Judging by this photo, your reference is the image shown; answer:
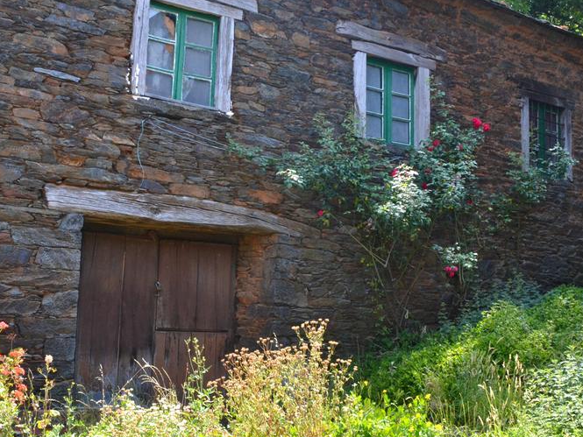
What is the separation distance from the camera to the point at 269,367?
4.92 metres

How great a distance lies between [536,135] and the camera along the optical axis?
10.2m

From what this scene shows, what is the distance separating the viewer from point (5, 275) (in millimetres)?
5982

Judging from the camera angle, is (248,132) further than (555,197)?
No

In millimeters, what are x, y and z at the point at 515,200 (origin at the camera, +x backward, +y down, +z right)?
(-9574, -230, 2751)

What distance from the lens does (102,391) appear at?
6569 mm

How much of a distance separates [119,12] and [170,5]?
58 centimetres

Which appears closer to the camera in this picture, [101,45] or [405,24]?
[101,45]

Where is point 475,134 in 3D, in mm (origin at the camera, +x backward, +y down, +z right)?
(-8946, -977, 2127)

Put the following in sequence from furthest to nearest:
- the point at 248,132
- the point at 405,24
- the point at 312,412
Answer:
1. the point at 405,24
2. the point at 248,132
3. the point at 312,412

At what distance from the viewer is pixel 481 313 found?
8355mm

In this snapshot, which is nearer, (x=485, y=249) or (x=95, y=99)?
(x=95, y=99)

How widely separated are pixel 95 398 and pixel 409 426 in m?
3.14

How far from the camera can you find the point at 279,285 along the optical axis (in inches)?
294

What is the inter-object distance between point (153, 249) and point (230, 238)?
2.72 ft

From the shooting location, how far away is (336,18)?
8.21 meters

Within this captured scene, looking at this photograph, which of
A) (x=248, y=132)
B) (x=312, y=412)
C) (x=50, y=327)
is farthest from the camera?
(x=248, y=132)

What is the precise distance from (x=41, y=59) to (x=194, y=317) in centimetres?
272

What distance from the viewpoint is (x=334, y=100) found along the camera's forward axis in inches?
319

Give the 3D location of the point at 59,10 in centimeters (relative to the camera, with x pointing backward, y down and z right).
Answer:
(-639, -177, -198)

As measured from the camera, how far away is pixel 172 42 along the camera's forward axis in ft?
23.2

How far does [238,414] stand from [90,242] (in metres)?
2.79

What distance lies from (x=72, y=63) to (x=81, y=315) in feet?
7.09
